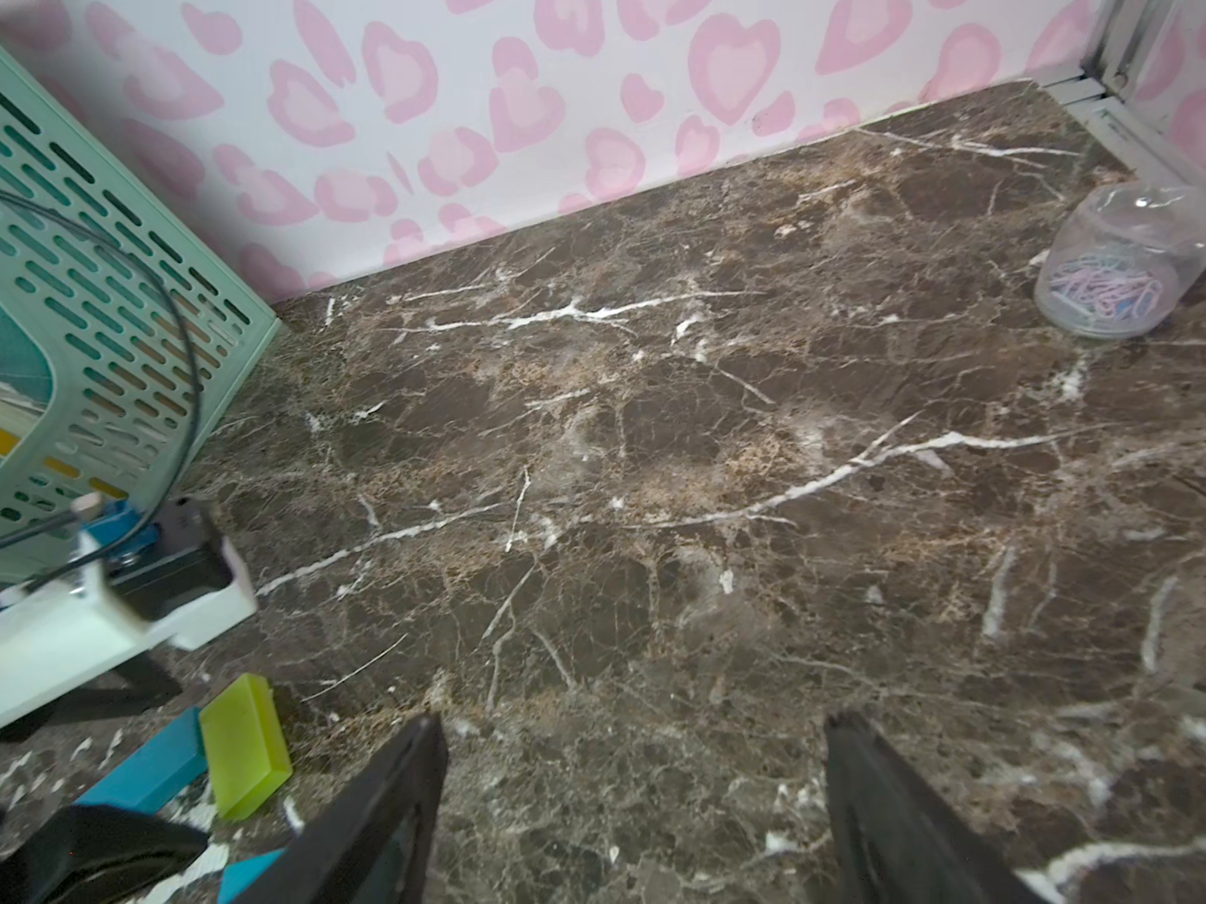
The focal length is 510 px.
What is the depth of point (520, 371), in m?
0.375
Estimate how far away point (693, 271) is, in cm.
38.2
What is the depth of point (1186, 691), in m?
0.191
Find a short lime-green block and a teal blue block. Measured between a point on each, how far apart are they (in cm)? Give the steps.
Short lime-green block: at (246, 751), depth ≈ 25.9 cm
Teal blue block: at (166, 764), depth ≈ 27.0 cm
Difference across the image ≈ 5.3 cm
Depth difference = 27.0 − 25.9 = 1.1 cm
Total distance = √(difference across the image² + depth difference²) = √(5.3² + 1.1²) = 5.4 cm
